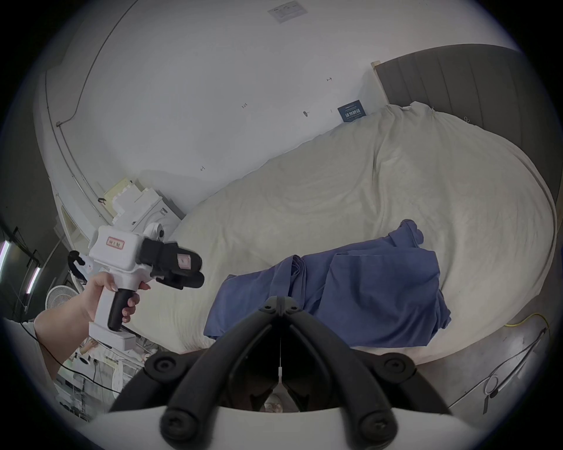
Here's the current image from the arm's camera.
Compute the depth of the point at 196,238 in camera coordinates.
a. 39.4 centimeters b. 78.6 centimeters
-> b
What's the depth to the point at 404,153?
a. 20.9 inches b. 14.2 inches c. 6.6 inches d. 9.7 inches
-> b
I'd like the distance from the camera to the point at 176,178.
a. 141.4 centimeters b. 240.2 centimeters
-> a
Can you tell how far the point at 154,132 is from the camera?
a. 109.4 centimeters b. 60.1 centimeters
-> a
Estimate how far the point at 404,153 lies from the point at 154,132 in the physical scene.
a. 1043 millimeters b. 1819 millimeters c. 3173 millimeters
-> b
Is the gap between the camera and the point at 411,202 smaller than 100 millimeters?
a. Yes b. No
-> b
